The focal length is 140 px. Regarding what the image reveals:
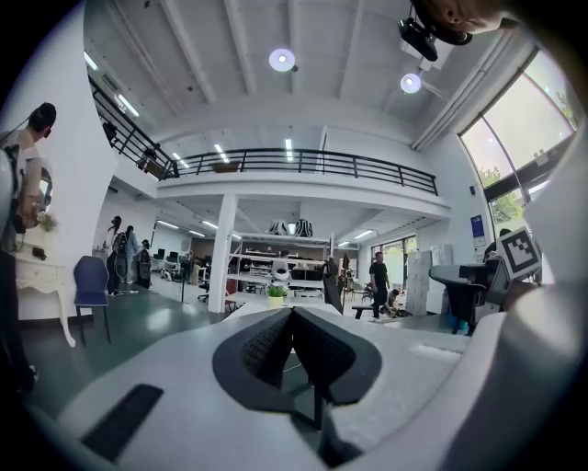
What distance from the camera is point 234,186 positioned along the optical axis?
218.6 cm
